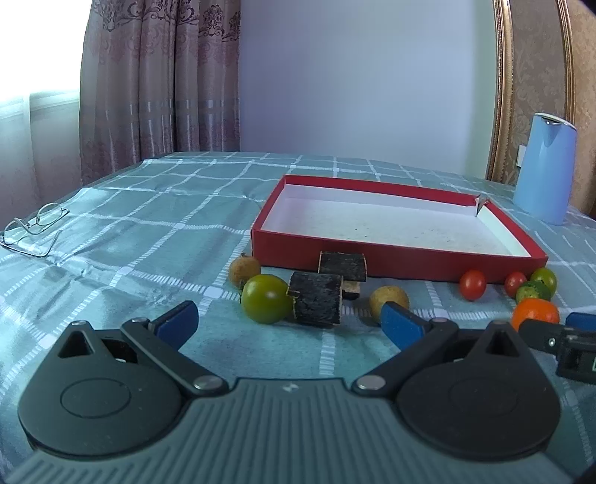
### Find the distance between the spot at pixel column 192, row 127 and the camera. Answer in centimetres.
Looking through the camera, the spot at pixel column 192, row 127 is about 100 cm away.

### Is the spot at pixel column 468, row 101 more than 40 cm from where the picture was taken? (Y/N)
Y

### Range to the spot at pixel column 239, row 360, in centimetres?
Measured from the camera, the spot at pixel column 239, row 360 is 14 cm away.

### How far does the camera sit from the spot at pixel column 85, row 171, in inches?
The spot at pixel column 85, row 171 appears at a camera distance of 26 in.

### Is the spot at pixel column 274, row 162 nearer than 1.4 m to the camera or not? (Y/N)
Y

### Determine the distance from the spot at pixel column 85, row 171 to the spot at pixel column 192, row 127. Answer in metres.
A string stretched from the spot at pixel column 85, row 171 to the spot at pixel column 192, row 127 would measure 0.48 m.

